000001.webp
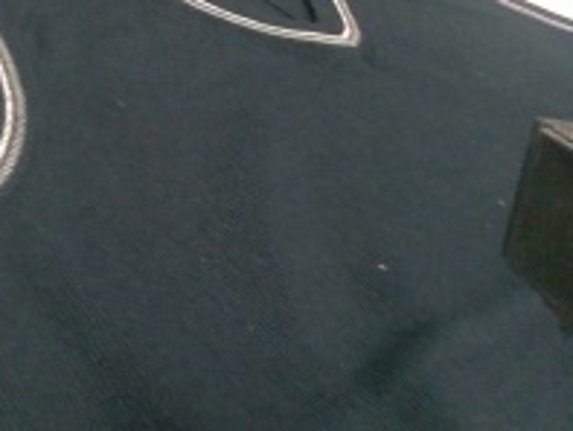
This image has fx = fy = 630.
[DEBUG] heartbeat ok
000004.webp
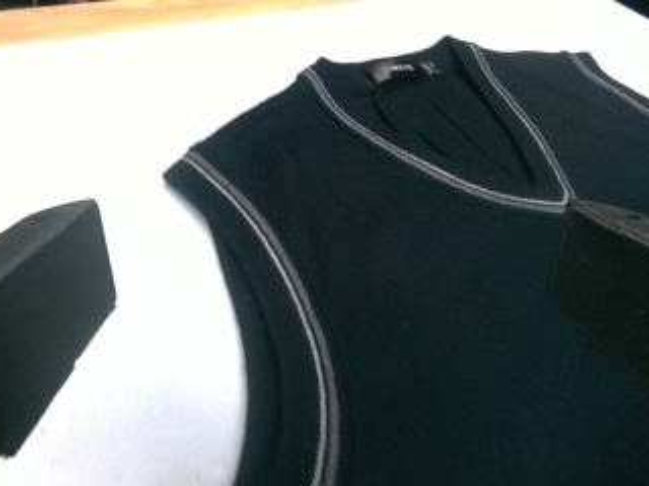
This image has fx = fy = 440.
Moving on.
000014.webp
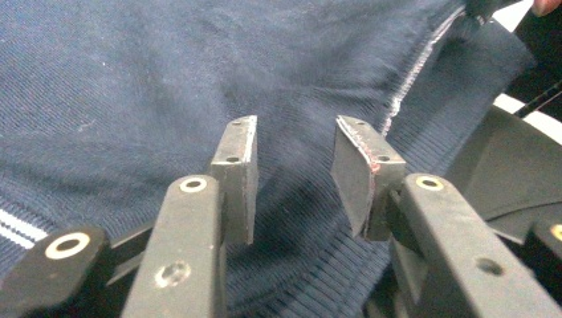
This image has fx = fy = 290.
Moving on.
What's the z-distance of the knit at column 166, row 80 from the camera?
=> 174 mm
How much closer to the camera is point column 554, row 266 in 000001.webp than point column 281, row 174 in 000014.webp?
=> 42 mm
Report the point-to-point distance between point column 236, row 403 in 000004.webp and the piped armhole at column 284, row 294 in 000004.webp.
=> 53 mm
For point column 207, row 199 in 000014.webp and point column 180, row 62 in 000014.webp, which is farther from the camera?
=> point column 180, row 62 in 000014.webp
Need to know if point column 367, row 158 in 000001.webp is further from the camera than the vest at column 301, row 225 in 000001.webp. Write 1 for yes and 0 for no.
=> 1
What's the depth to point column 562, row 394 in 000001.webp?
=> 199 mm
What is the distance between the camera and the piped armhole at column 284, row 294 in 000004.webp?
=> 199 mm
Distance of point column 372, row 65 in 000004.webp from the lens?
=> 342 mm
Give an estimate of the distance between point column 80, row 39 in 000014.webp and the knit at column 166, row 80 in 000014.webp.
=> 77 mm
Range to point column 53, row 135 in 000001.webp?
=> 214 mm
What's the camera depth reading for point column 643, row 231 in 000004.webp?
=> 73 mm
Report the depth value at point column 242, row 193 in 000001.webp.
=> 225 mm
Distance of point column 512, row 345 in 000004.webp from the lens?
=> 203 mm
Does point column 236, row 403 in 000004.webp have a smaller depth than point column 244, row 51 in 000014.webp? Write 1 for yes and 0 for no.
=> 1
